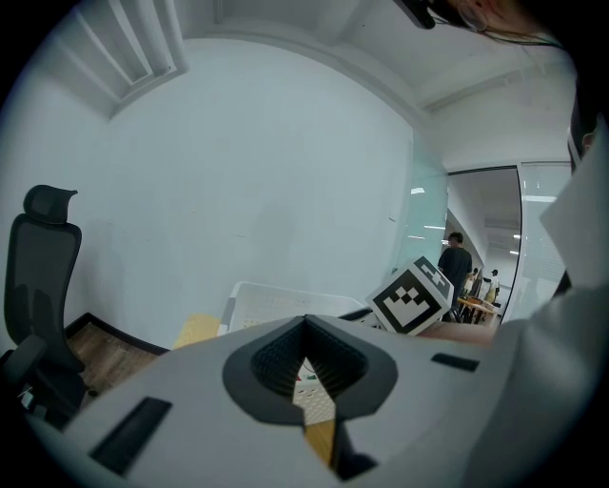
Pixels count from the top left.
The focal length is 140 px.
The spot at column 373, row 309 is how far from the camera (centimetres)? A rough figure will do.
14cm
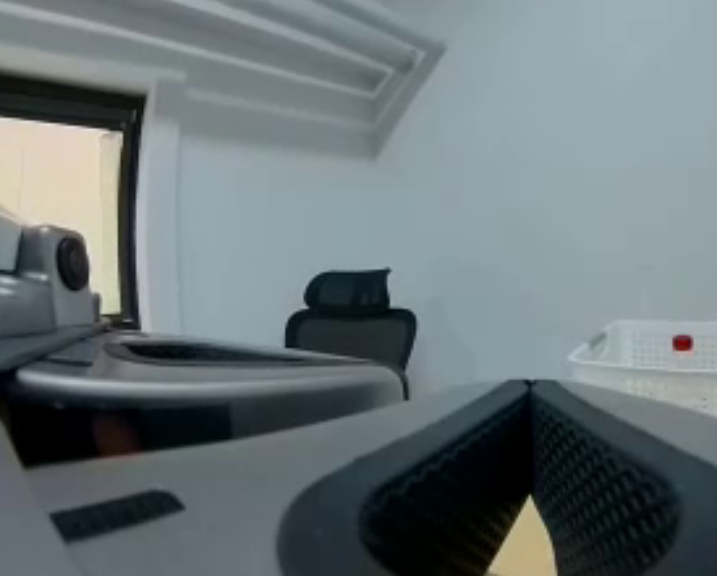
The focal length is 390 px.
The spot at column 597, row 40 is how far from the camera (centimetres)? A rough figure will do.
97cm
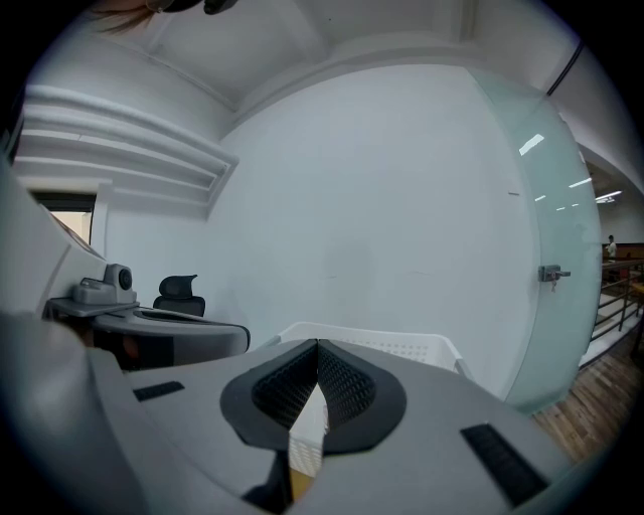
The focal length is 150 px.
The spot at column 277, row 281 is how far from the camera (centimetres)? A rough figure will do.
98cm
